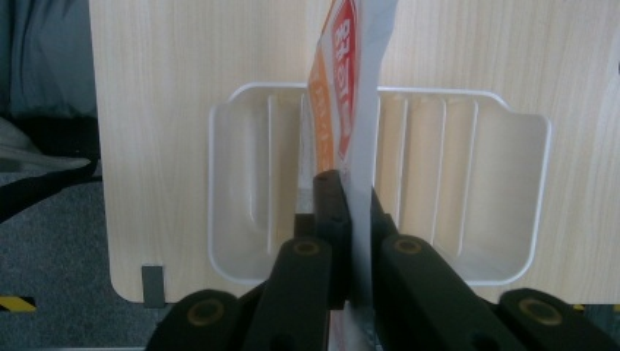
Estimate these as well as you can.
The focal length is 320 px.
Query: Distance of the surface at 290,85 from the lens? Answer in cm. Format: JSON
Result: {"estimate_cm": 24.0}
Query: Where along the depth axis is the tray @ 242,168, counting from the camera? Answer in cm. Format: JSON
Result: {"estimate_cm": 30.2}
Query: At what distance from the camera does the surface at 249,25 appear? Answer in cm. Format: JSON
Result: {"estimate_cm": 28.1}
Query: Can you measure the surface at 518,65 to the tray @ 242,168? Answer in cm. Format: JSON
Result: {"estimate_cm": 27.8}
